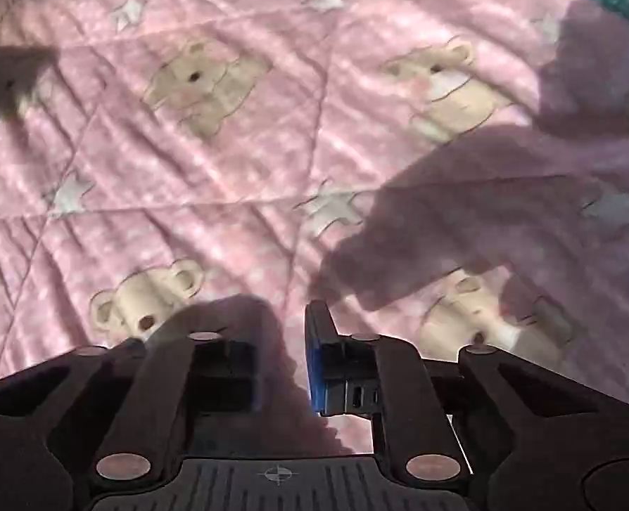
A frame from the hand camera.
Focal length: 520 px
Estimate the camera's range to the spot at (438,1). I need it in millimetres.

252

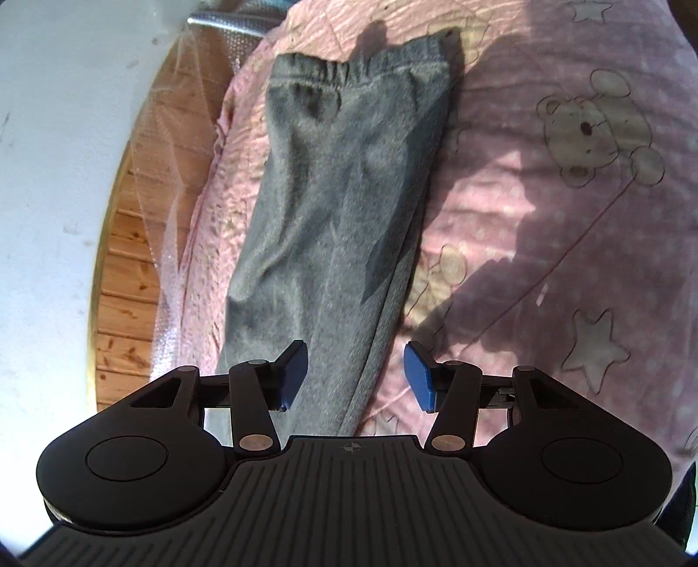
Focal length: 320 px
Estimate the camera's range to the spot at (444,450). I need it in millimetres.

56

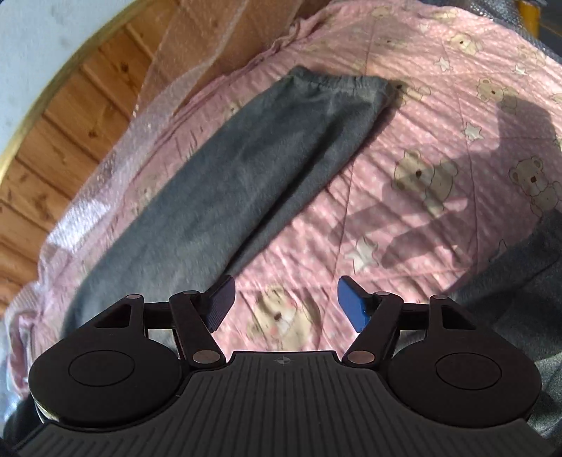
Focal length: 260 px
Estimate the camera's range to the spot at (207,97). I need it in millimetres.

389

